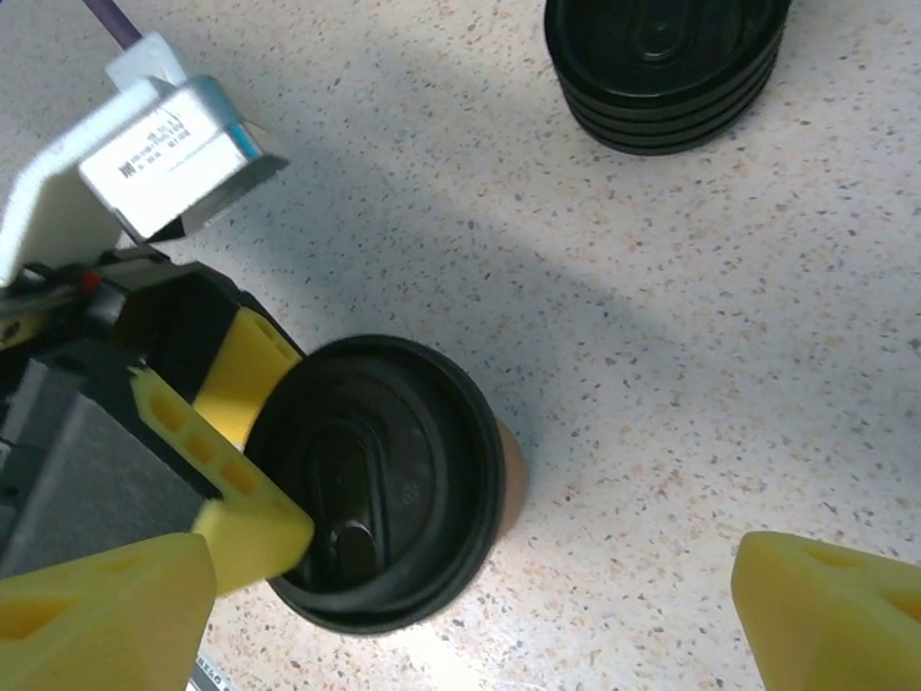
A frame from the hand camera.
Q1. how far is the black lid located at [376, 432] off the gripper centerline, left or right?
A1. left 26 mm

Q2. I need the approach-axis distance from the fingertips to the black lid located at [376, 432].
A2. 62 mm

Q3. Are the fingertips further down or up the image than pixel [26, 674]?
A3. up

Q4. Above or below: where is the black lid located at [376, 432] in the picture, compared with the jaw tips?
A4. above

